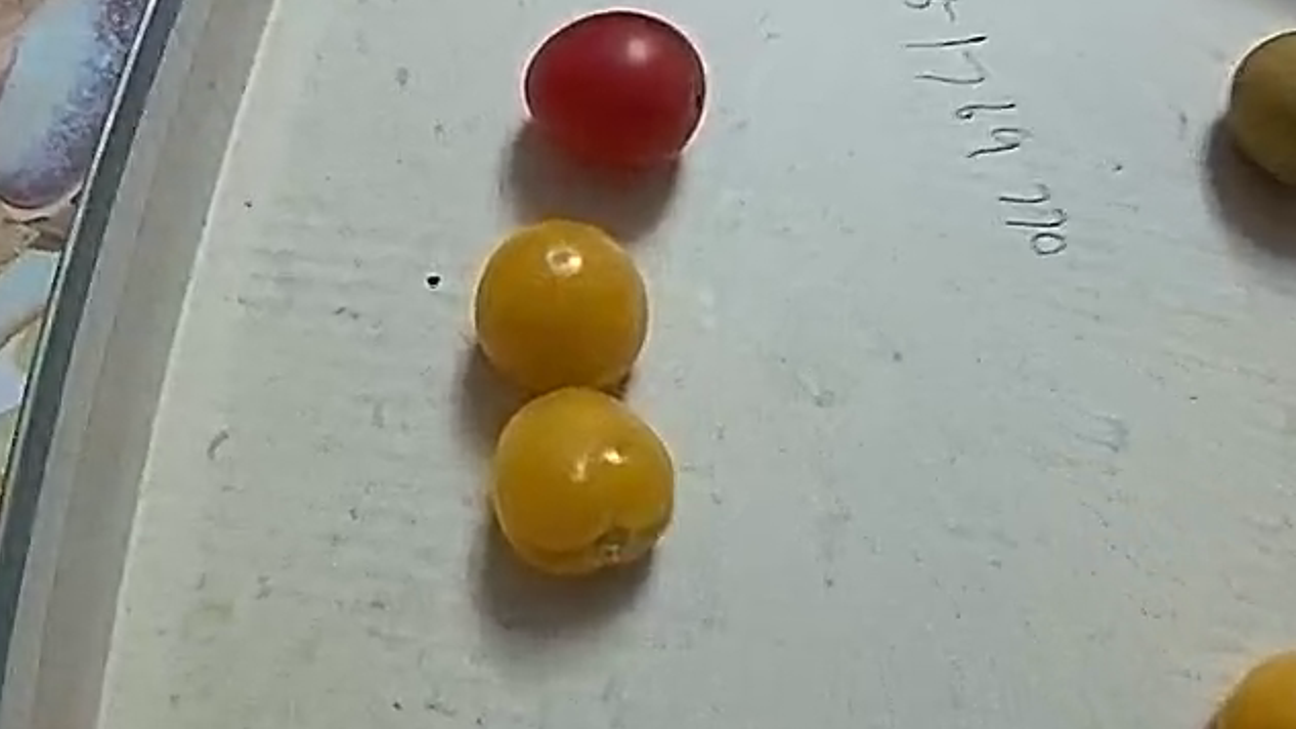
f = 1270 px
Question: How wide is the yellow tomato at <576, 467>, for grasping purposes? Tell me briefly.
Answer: The width of the yellow tomato at <576, 467> is 2.1 centimeters.

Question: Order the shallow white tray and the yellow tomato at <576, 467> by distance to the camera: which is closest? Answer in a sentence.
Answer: Between the yellow tomato at <576, 467> and the shallow white tray, the nearer to the camera turns out to be the yellow tomato.

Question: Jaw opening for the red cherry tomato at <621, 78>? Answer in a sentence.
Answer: Edge to edge, the red cherry tomato at <621, 78> spans 2.4 centimeters.

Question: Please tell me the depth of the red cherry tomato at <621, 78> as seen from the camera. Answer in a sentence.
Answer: The z-distance from the camera to the red cherry tomato at <621, 78> is 15.7 centimeters.

